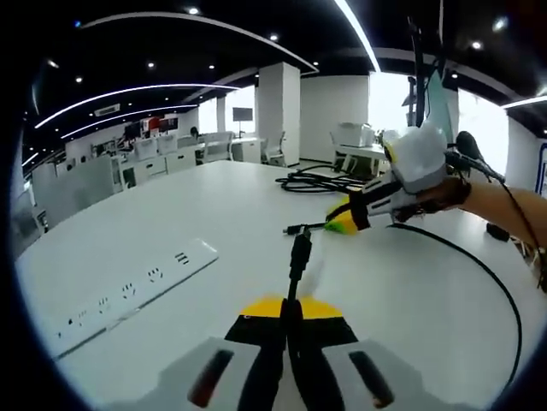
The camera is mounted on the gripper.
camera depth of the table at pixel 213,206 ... 33.6 centimetres.
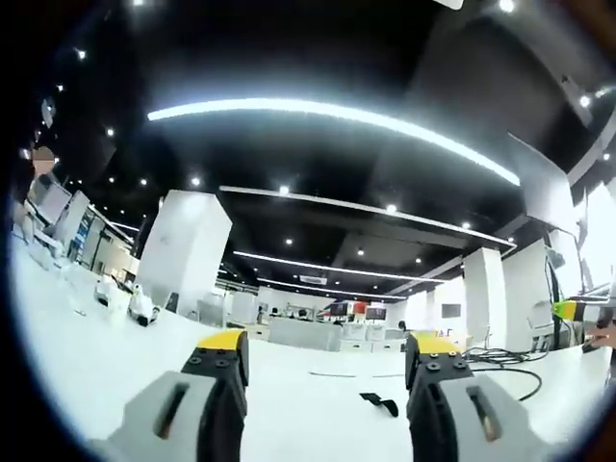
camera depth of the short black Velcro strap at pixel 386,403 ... 24.3 centimetres.
